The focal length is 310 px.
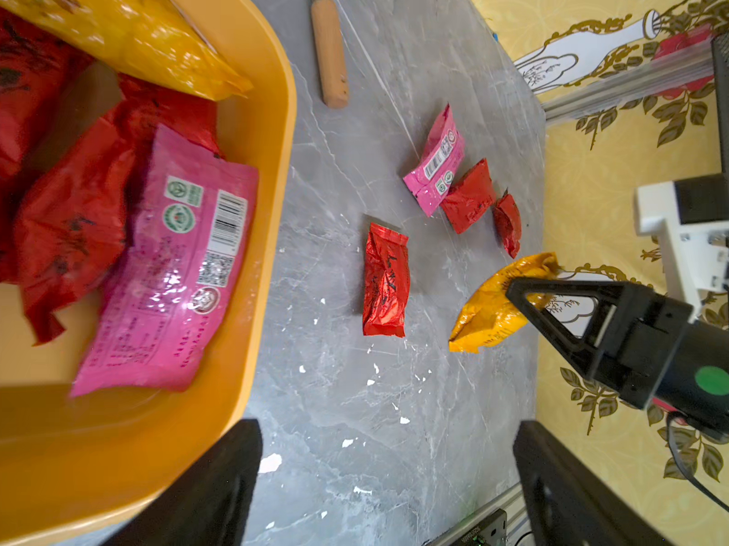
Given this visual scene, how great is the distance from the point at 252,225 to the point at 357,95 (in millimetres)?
193

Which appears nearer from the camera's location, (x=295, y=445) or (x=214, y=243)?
(x=214, y=243)

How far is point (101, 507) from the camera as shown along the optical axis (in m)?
0.135

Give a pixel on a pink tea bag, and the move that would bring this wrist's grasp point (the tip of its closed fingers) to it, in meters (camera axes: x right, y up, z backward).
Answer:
[171, 265], offset (-0.102, 0.052, -0.062)

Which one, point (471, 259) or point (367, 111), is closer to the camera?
point (367, 111)

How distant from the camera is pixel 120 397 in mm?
184

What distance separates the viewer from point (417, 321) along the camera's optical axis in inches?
14.16

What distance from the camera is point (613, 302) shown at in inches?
7.34

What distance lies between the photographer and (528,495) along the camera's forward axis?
82 millimetres

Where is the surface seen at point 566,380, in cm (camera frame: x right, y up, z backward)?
(42.3, -20.9, -61.8)

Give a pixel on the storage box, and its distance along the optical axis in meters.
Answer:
(275, 142), 0.188 meters

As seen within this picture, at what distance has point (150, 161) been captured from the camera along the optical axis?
158 mm

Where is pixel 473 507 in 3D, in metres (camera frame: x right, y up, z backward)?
(0.156, -0.313, -0.434)

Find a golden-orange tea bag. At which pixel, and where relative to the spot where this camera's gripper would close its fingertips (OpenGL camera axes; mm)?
[142, 42], offset (-108, 147, -48)

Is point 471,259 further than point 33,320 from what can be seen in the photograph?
Yes

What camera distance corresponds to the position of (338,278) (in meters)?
0.287

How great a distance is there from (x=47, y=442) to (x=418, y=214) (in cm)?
33.3

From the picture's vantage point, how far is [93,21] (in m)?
0.134

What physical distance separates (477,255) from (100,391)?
1.399ft

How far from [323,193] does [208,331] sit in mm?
147
